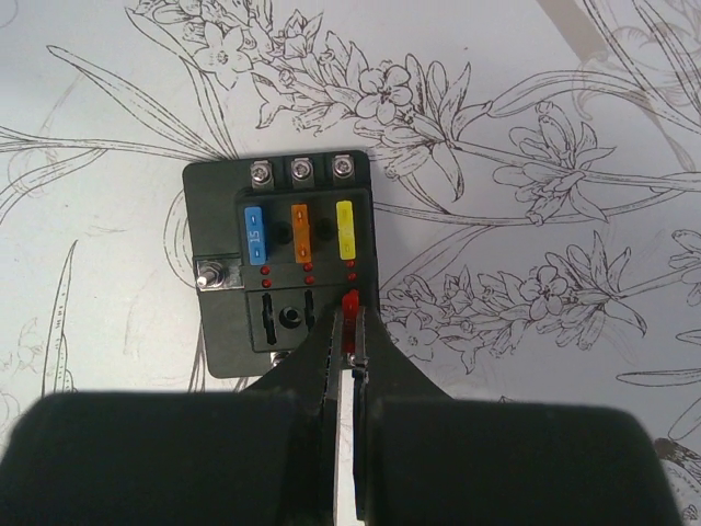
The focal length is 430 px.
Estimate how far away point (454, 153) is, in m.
0.166
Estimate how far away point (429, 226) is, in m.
0.170
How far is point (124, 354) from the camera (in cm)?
17.7
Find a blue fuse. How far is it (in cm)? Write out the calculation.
Location: (254, 213)
Edge pixels: (252, 206), (259, 264)
Size in pixels = sqrt((259 - 252)^2 + (264 - 206)^2) = 58 px
Real size: about 2.0 cm
Depth = focal length * real size / size in pixels = 430 * 2.0 / 58 = 14.8 cm
